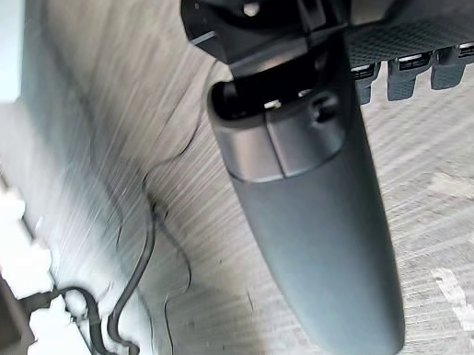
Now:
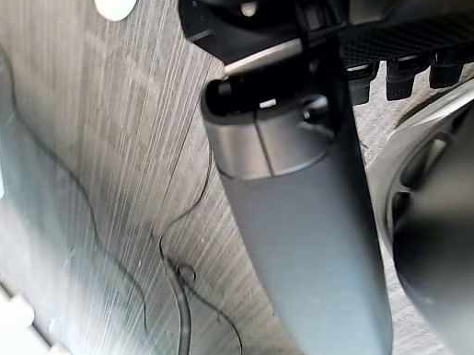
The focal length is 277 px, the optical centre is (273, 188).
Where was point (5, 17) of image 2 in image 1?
out of view
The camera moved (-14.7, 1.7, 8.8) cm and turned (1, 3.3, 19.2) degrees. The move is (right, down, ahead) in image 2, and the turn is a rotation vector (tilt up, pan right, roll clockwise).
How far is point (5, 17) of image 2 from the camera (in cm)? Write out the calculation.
Same point in image 1: out of view, so can't triangulate
Depth by eye ≈ 85.5 cm
